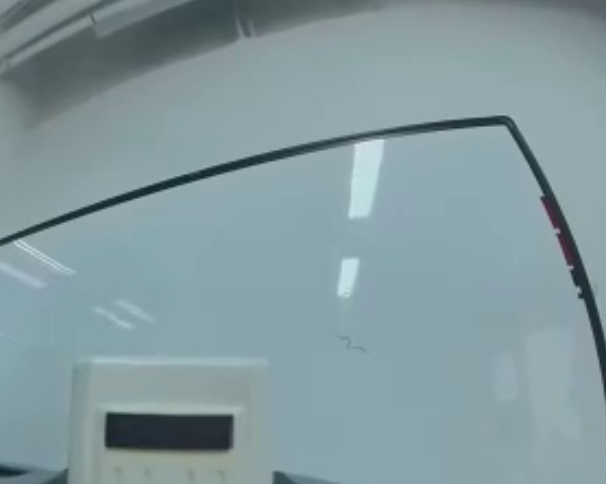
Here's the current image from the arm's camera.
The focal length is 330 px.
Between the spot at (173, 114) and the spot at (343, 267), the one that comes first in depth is the spot at (343, 267).
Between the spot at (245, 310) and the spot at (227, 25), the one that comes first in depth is the spot at (245, 310).
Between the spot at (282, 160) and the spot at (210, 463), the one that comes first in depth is the spot at (210, 463).
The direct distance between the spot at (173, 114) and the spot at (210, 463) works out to 132.6 cm.
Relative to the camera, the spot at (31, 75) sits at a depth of 136.2 cm.
